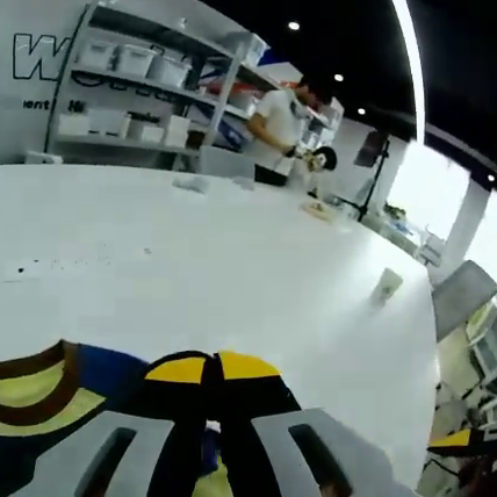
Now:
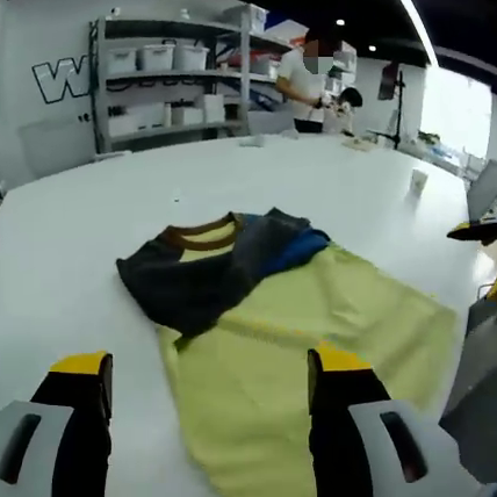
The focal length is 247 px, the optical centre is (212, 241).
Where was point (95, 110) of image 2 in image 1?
[56, 100]
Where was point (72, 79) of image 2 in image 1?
[46, 59]
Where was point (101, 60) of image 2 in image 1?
[75, 47]
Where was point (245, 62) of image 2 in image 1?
[225, 91]
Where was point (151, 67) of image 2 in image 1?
[125, 70]
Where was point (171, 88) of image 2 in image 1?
[141, 99]
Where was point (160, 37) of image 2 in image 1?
[150, 41]
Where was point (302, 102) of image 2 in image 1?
[273, 147]
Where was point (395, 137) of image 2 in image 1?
[362, 208]
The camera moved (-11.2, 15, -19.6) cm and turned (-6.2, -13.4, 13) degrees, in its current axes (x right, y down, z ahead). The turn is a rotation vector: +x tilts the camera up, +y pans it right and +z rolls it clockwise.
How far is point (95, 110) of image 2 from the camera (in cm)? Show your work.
In image 1: (56, 100)
Lens distortion: too large to triangulate
Depth ≈ 207.0 cm
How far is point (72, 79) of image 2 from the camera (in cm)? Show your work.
In image 1: (46, 59)
Lens distortion: too large to triangulate
Depth ≈ 176.5 cm
